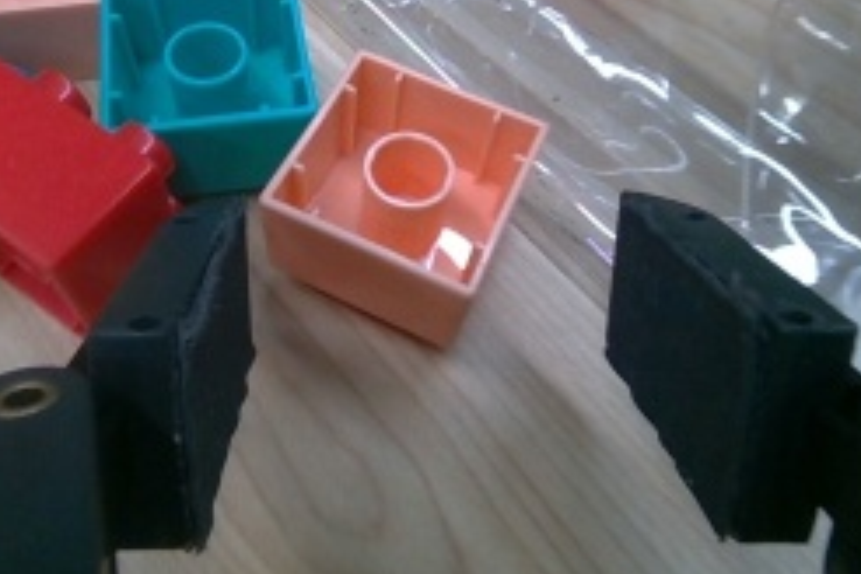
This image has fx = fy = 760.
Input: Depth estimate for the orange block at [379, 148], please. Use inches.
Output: roughly 4.2 inches
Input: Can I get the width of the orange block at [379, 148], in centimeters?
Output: roughly 3.2 centimeters
